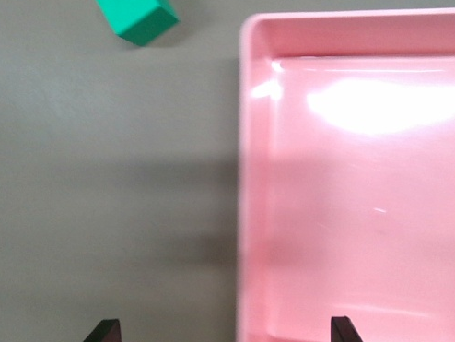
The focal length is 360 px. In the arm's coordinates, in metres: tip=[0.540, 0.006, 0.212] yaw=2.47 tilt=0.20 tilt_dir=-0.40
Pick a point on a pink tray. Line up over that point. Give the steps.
Pink tray: pixel (391, 146)
Spot straight below the gripper: (277, 216)
Gap right in the image ~ 0.109 m
Gap up in the image ~ 0.073 m
Image right, in the arm's axes = (cos(yaw), sin(yaw)) = (cos(2.47), sin(2.47)) = (-0.783, 0.622)
Image up, in the arm's axes = (-sin(yaw), cos(yaw)) = (-0.622, -0.783)
Move = gap right * image right + gap up * image up = 0.109 * (-0.783, 0.622) + 0.073 * (-0.622, -0.783) = (-0.131, 0.011) m
Target = tip + move = (0.540, 0.006) + (-0.131, 0.011) = (0.409, 0.017) m
Distance to move = sqrt((-0.131)**2 + 0.011**2) = 0.131 m
Lined up to begin with (within 0.02 m)? 0.131 >= 0.02, so no
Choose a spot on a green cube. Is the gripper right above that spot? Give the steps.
Green cube: pixel (134, 4)
Spot straight below the gripper: (277, 216)
Gap right in the image ~ -0.121 m
Gap up in the image ~ 0.199 m
Image right, in the arm's axes = (cos(yaw), sin(yaw)) = (cos(2.47), sin(2.47)) = (-0.783, 0.622)
Image up, in the arm's axes = (-sin(yaw), cos(yaw)) = (-0.622, -0.783)
Move = gap right * image right + gap up * image up = -0.121 * (-0.783, 0.622) + 0.199 * (-0.622, -0.783) = (-0.029, -0.231) m
Target = tip + move = (0.540, 0.006) + (-0.029, -0.231) = (0.511, -0.225) m
Distance to move = sqrt((-0.029)**2 + (-0.231)**2) = 0.233 m
Lined up (within 0.02 m)? 0.233 >= 0.02, so no
